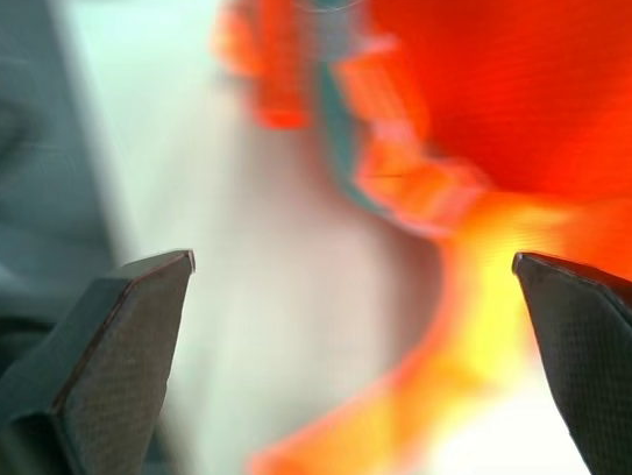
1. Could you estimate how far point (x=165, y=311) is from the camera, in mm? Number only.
87
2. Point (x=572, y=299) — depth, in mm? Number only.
79
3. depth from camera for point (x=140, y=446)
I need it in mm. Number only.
77
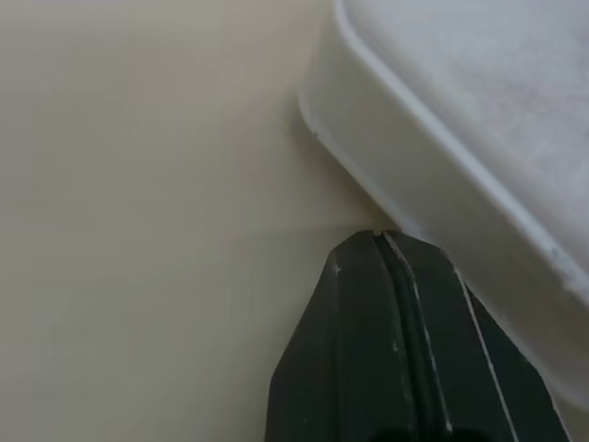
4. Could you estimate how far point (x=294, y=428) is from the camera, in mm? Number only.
62
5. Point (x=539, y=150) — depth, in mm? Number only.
77
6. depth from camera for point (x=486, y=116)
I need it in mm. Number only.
79
